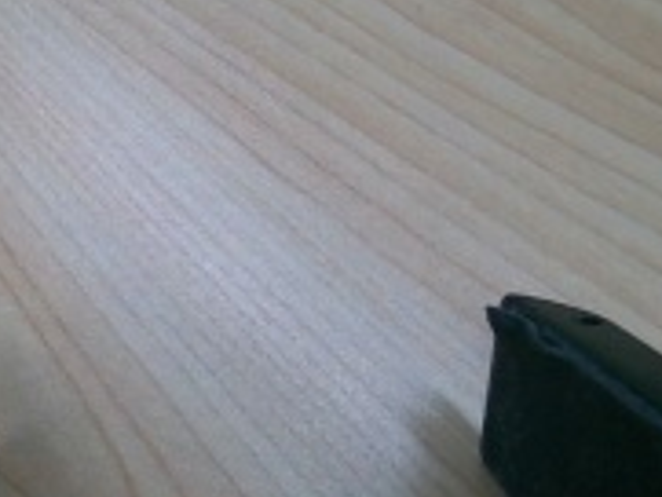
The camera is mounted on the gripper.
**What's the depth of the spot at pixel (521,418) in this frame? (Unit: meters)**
around 0.089 metres

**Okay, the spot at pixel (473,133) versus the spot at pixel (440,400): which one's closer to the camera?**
the spot at pixel (440,400)

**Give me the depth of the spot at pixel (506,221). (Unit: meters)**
around 0.133 metres

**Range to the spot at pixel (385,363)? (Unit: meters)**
around 0.115 metres

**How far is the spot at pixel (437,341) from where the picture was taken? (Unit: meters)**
around 0.119 metres

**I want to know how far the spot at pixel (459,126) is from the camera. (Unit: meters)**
around 0.143 metres

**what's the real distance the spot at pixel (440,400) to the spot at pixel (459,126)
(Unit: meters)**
around 0.051 metres

